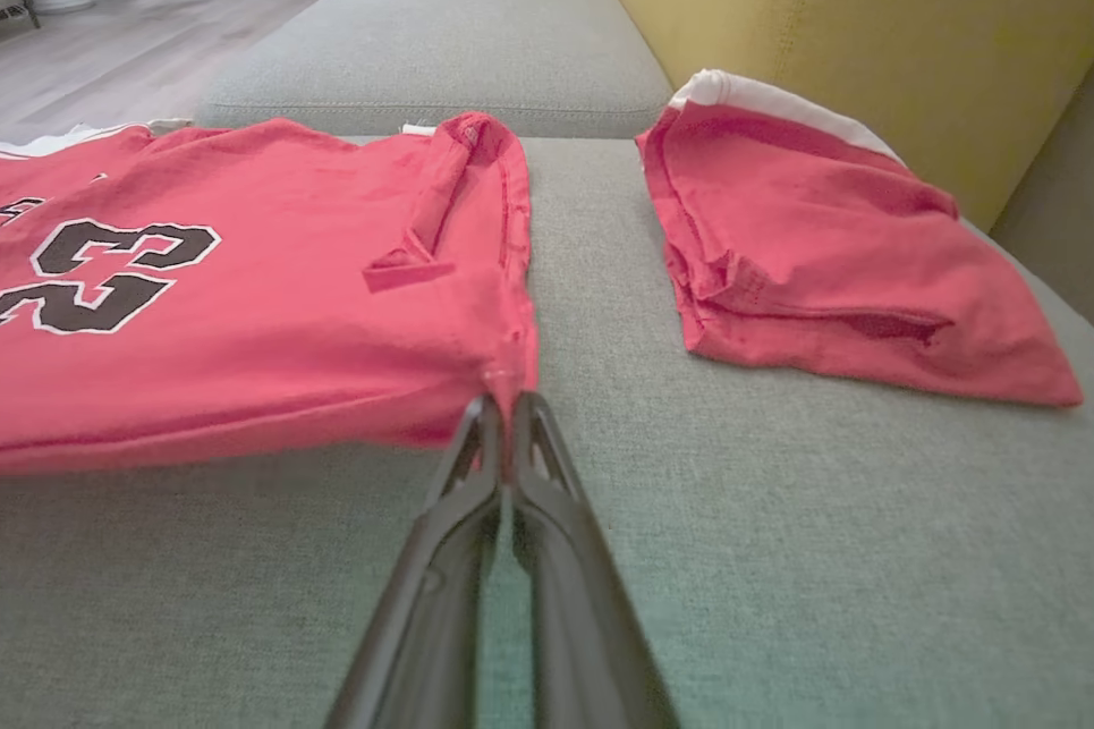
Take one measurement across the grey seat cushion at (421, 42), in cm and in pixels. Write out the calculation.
Physical span ≈ 48.0 cm
Opposite edges: (260, 41), (645, 45)
Apparent span = √((645 - 260)² + (45 - 41)²) = 385 px
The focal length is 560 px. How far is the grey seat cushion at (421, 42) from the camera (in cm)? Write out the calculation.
Distance from the camera = focal length · physical span / apparent span = 560 · 48.0 / 385 = 69.8 cm
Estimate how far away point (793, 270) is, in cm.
21.4
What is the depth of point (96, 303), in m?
0.203
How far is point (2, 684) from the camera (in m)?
0.137
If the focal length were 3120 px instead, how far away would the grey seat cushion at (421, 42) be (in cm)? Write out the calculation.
Distance from the camera = focal length · physical span / apparent span = 3120 · 48.0 / 385 = 389.0 cm
